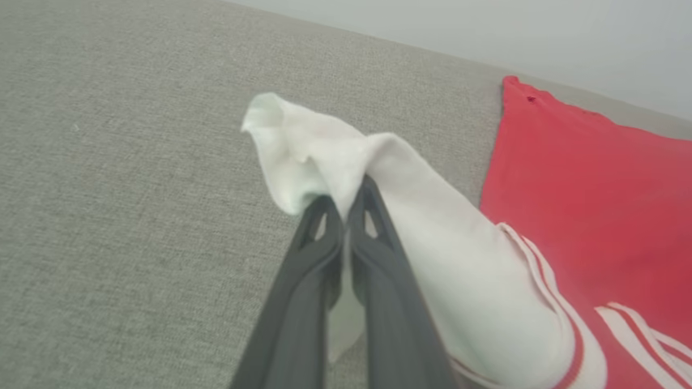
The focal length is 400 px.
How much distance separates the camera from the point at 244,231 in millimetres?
203

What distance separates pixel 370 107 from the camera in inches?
11.82

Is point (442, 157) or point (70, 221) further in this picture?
point (442, 157)

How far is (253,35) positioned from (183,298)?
0.265 m

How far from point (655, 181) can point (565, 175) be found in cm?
7.8

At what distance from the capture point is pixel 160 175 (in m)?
0.219

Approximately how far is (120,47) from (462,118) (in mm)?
274

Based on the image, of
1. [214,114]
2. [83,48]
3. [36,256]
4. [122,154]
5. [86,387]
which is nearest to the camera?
[86,387]

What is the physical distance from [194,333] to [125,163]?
10.8 cm

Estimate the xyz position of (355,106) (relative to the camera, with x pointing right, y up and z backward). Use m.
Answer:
(0.007, 0.067, -0.296)

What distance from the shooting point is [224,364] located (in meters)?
0.164

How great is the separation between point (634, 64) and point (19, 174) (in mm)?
750

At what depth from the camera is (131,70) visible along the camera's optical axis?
28.3 cm

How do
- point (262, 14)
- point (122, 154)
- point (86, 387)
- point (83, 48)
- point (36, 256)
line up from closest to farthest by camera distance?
point (86, 387), point (36, 256), point (122, 154), point (83, 48), point (262, 14)

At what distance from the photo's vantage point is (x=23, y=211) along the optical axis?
19.1 centimetres

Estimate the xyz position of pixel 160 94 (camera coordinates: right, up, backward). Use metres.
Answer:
(-0.125, 0.068, -0.268)

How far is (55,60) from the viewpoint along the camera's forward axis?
28.0 centimetres

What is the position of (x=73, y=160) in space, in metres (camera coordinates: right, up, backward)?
(-0.147, 0.019, -0.217)

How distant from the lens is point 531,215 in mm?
252

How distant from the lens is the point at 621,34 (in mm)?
553

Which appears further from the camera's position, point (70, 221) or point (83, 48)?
point (83, 48)

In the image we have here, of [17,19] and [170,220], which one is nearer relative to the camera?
[170,220]

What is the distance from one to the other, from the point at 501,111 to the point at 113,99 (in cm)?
29.7
